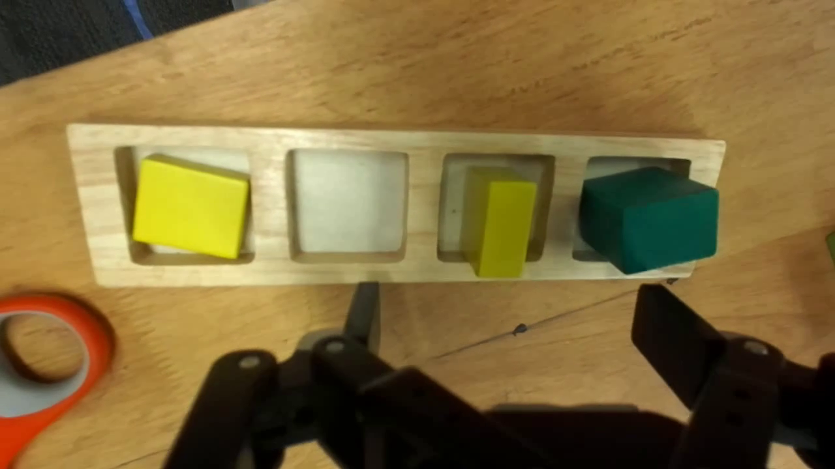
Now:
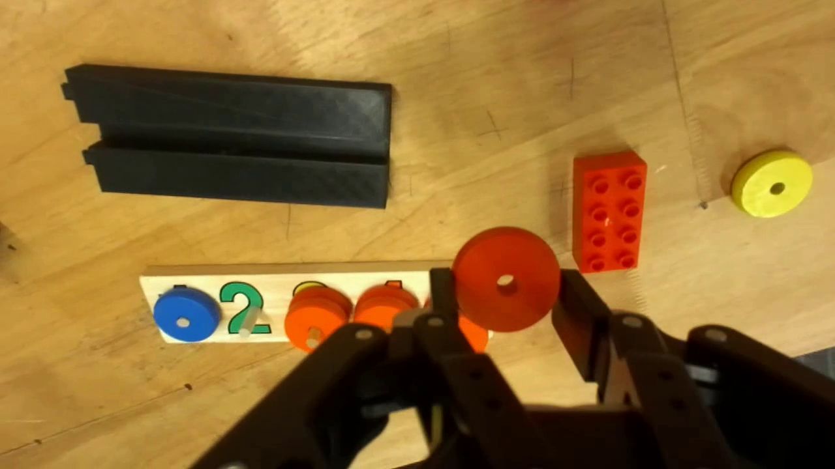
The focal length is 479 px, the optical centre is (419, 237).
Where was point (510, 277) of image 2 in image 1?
out of view
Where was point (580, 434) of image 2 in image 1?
on the gripper
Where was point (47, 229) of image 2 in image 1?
out of view
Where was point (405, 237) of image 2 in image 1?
out of view
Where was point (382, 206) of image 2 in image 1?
out of view
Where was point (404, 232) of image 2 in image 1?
out of view
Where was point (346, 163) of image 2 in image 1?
out of view
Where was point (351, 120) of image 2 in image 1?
out of view
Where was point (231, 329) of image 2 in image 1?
out of view
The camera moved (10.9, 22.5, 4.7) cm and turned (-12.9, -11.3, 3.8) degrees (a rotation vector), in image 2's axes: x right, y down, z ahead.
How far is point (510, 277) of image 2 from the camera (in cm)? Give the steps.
Same point in image 1: out of view, so can't triangulate
Estimated depth: about 16.3 cm
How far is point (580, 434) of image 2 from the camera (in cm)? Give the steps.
Same point in image 1: it moves with the camera, so can't triangulate
Estimated depth: about 8.9 cm
